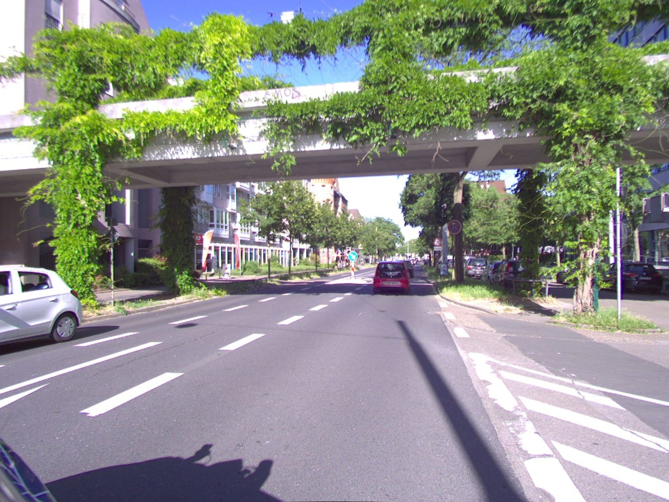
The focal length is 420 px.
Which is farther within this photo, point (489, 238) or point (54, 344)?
point (489, 238)

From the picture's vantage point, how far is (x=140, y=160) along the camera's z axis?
42.8 feet

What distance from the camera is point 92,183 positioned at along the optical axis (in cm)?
1253

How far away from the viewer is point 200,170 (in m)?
16.2

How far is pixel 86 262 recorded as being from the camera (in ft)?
41.4

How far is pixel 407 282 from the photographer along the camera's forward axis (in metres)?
18.0

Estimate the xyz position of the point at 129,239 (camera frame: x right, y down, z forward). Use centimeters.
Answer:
(-1250, -65, 2560)

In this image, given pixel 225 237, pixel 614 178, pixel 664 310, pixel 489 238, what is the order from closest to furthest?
pixel 614 178 < pixel 664 310 < pixel 225 237 < pixel 489 238

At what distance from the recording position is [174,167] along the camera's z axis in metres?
13.5

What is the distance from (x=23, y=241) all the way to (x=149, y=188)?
779 centimetres

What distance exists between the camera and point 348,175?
15459mm

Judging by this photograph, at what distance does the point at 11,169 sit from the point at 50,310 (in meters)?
9.24

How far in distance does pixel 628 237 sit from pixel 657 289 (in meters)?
12.9

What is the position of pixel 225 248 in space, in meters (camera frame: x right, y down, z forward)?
(-10.89, -0.25, 41.68)

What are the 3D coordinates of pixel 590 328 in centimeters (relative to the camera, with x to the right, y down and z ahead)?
(587, 173, 952)

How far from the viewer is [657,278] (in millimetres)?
19277

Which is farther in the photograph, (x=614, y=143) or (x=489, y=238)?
(x=489, y=238)

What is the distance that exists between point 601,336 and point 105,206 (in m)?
13.7

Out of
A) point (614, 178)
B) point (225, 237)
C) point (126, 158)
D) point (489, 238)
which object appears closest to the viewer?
point (614, 178)

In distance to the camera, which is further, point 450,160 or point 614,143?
point 450,160

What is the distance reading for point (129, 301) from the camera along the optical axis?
16862 mm

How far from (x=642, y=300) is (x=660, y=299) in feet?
3.73

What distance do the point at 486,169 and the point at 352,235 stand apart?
141 ft
